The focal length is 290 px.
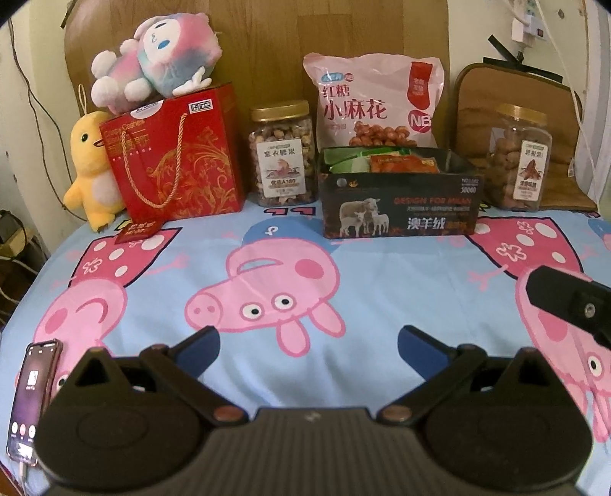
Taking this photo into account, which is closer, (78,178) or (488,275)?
(488,275)

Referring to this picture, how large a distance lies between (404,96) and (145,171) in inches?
16.61

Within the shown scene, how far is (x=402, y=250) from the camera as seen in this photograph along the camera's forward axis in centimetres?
31.4

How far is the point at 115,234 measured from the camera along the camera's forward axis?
41.0 cm

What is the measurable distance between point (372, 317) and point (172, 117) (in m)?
0.356

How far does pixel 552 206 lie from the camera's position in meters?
0.371

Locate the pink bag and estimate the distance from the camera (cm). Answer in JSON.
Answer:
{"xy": [376, 101], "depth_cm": 37.4}

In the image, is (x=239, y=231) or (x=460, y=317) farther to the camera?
(x=239, y=231)

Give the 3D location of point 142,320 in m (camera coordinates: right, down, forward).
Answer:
(-0.178, 0.061, 0.256)

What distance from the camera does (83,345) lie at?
8.97 inches

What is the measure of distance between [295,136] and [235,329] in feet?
0.887

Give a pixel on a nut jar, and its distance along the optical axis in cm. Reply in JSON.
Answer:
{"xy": [283, 153], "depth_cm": 37.4}

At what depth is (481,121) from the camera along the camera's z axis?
41.5 centimetres

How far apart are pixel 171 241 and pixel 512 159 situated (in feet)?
1.695

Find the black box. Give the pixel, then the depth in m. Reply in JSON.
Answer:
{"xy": [399, 206], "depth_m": 0.313}

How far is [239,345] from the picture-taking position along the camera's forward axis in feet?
0.760

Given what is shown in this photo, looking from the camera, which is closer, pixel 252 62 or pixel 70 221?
pixel 252 62

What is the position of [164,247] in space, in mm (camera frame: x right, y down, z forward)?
(-206, -20, 360)

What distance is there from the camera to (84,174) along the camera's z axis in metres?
0.361

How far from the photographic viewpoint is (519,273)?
0.263 metres
